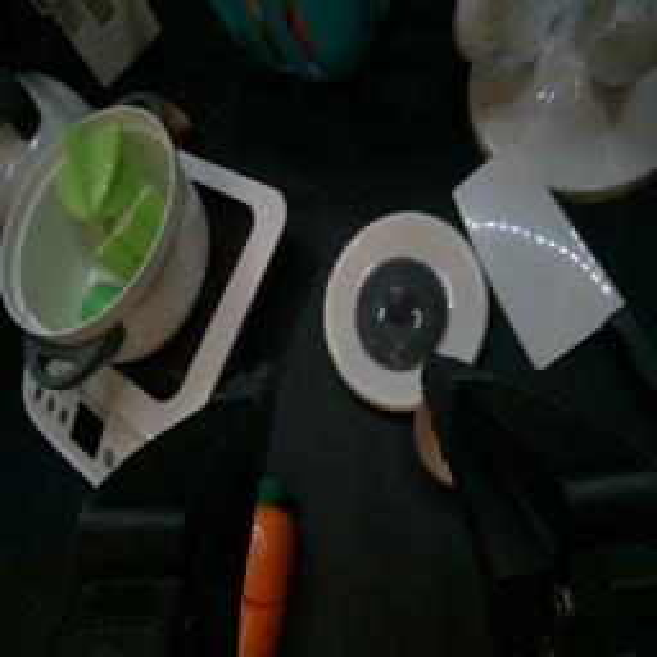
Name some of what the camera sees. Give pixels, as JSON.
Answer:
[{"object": "carrot", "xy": [268, 581]}, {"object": "white round lid", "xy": [404, 309]}, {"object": "white scale", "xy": [239, 291]}]

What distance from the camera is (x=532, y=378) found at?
0.711 ft

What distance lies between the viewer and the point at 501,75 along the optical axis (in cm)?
26.0
